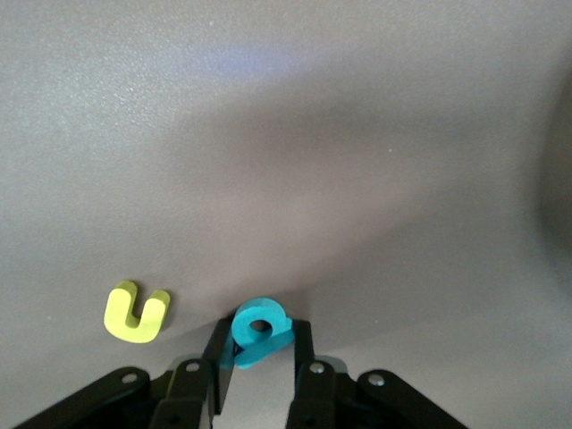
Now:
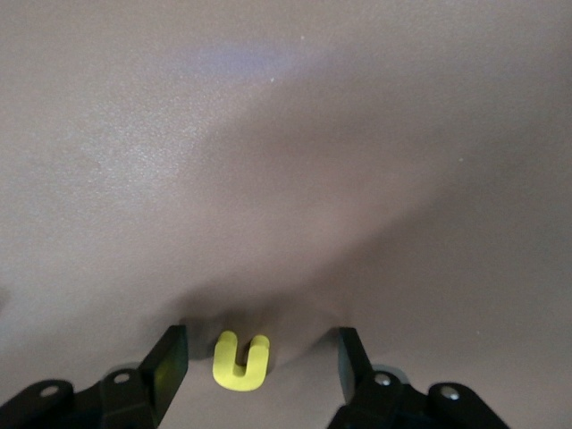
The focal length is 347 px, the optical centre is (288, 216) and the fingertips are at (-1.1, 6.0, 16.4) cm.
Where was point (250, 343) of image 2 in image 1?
[149, 296]
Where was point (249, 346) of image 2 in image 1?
[147, 298]
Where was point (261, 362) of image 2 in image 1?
[156, 316]
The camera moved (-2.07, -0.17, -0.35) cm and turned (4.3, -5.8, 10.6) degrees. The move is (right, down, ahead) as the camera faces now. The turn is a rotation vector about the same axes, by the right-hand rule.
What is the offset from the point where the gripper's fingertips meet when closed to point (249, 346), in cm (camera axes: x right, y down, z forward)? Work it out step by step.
In image 1: (147, 298)
Lens distortion: small
With the camera's turn undone = (147, 298) rotated by (-4.3, 5.8, -10.6) degrees = (203, 344)
Shift in x = 203 - 249 = -46 px
Pixels from centre = 203 - 288 = -85 px
Depth = (focal length × move right - pixels from centre × move ahead) / shift = (347 × (-2.07) - (-85) × (-0.35)) / (-46) = (-718.29 - 29.75) / (-46) = -748.04 / (-46) = 16.3 cm
Right of the camera = (x - centre x) × depth / focal length = (249 - 288) × 16.3 / 347 = -1.8 cm
Down from the camera = (y - centre y) × depth / focal length = (346 - 216) × 16.3 / 347 = 6.1 cm
From the fingertips = (right, down, depth) - fingertips = (-1.8, 6.1, 16.3) - (-1.1, 6.0, 16.4) = (-0.7, 0.1, -0.1) cm
Would the fingertips close on that exact spot? yes
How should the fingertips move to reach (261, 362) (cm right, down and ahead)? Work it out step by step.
In image 1: (156, 316)
Lens distortion: small
With the camera's turn undone = (156, 316) rotated by (-4.3, 5.8, -10.6) degrees = (214, 361)
Shift in x = 214 - 261 = -47 px
Pixels from centre = 214 - 288 = -74 px
Depth = (focal length × move right - pixels from centre × move ahead) / shift = (347 × (-2.07) - (-74) × (-0.35)) / (-47) = (-718.29 - 25.9) / (-47) = -744.19 / (-47) = 15.8 cm
Right of the camera = (x - centre x) × depth / focal length = (261 - 288) × 15.8 / 347 = -1.2 cm
Down from the camera = (y - centre y) × depth / focal length = (362 - 216) × 15.8 / 347 = 6.6 cm
From the fingertips = (right, down, depth) - fingertips = (-1.2, 6.6, 15.8) - (-1.1, 6.0, 16.4) = (-0.1, 0.6, -0.6) cm
Would the fingertips close on that exact spot? yes
